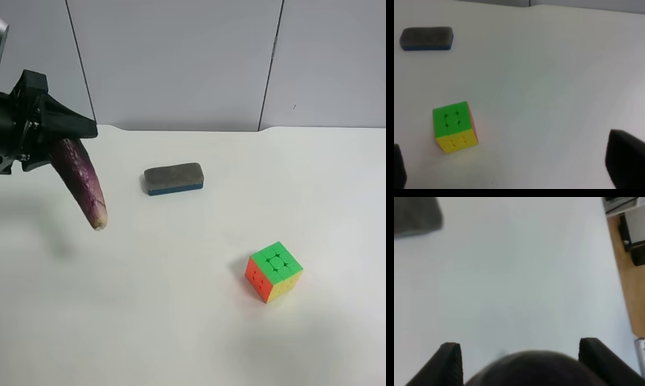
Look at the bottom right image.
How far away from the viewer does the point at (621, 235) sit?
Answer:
320.5 cm
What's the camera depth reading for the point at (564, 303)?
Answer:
57.8 cm
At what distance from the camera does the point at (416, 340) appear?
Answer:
32.1 cm
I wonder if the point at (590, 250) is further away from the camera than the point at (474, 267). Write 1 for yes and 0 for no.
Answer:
1
